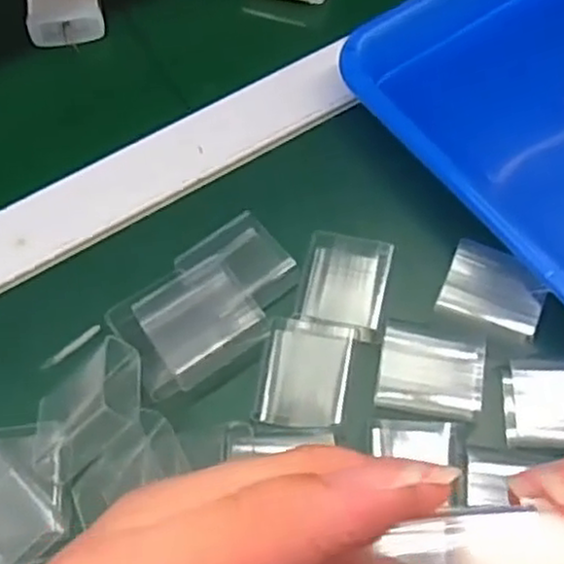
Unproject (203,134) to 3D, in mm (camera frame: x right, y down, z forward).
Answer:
(-42, -78, 388)

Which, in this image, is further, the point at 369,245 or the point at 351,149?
the point at 351,149

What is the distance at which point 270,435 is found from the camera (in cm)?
30.6

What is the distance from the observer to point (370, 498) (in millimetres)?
103

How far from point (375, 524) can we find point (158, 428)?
21.0 centimetres

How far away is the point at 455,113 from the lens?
402 mm

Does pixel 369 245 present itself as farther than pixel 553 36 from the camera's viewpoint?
No

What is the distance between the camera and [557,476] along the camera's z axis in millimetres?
130

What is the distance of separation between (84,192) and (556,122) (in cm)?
25.7

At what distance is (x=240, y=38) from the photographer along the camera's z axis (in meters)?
0.509

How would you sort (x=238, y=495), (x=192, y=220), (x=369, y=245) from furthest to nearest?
(x=192, y=220)
(x=369, y=245)
(x=238, y=495)

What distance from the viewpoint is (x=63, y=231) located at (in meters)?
0.374

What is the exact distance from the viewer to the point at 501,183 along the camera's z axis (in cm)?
38.2

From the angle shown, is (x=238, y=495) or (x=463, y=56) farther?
(x=463, y=56)

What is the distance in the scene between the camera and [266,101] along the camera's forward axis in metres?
0.395

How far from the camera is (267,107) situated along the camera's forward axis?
394 mm

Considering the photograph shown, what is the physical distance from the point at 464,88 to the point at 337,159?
3.51 inches

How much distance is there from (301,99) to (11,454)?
0.227 meters

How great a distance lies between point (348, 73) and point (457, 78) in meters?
0.075

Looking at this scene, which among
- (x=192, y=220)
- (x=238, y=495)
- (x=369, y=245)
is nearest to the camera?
(x=238, y=495)

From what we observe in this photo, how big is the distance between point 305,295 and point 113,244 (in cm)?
10.9

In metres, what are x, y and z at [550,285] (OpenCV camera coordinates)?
(0.119, 0.001, 0.324)

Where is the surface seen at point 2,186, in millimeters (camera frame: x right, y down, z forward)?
(-174, -60, 459)
